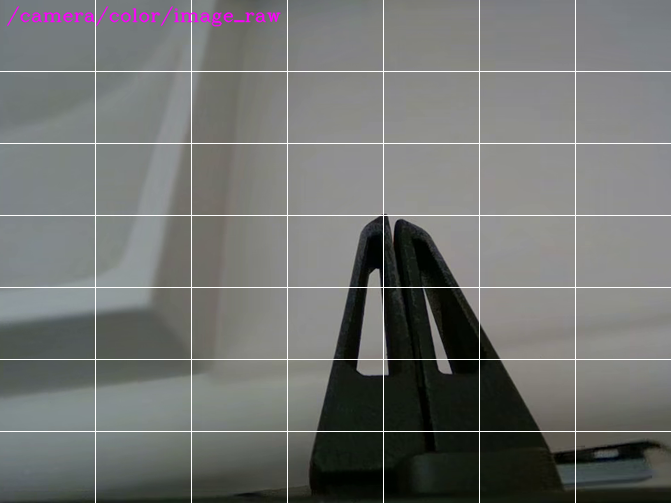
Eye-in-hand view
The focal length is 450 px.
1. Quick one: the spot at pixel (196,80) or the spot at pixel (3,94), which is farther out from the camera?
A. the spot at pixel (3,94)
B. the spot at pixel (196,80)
A.
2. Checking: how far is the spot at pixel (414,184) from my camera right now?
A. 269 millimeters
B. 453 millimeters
A.
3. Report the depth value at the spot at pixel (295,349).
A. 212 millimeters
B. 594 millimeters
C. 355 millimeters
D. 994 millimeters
A.
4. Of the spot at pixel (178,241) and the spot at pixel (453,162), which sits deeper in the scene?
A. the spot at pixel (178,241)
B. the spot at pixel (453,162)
B.
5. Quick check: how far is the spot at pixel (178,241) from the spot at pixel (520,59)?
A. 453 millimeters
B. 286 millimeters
B.
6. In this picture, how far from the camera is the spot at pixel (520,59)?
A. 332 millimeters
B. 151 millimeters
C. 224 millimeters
A.
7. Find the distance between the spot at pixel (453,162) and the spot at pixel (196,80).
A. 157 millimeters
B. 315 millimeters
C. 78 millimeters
A.
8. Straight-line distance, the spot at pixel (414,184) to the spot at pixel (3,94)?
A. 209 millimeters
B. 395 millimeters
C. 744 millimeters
B.
